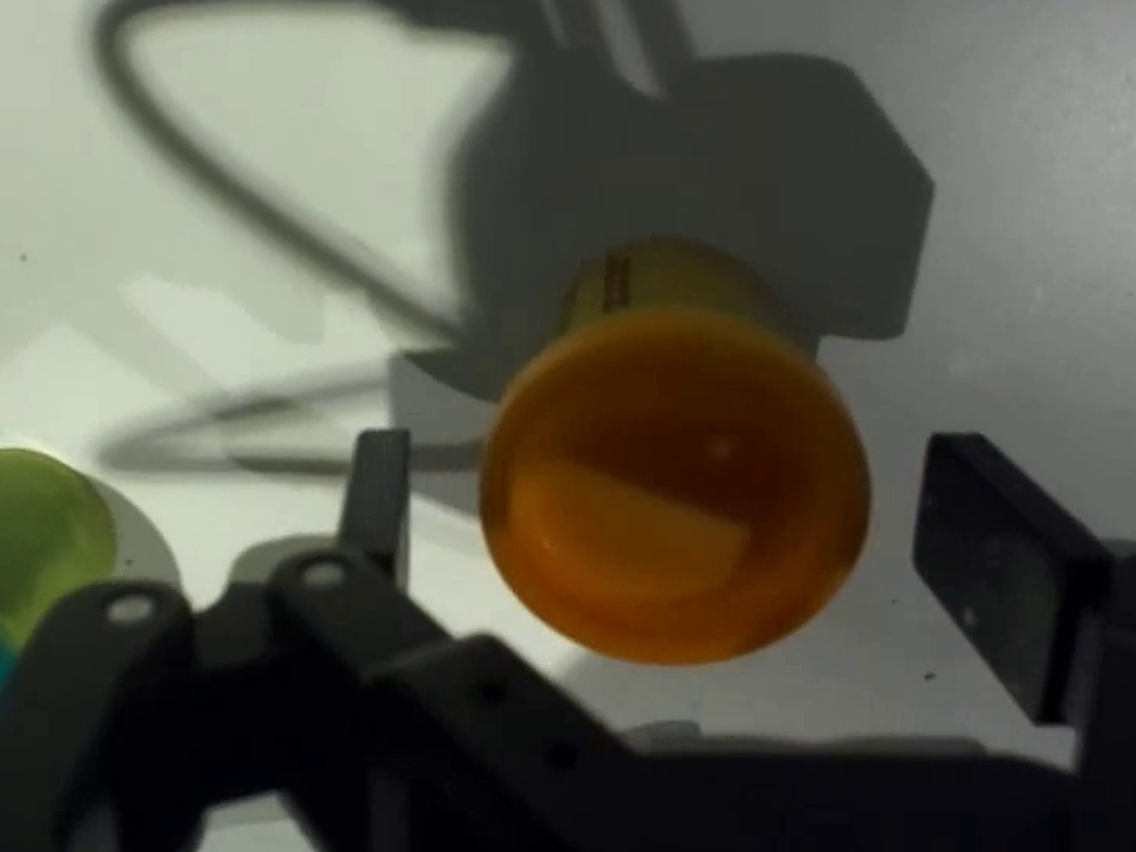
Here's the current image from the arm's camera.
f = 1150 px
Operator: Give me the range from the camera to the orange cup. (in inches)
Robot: 6.1 inches.
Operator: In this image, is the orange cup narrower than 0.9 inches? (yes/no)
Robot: No.
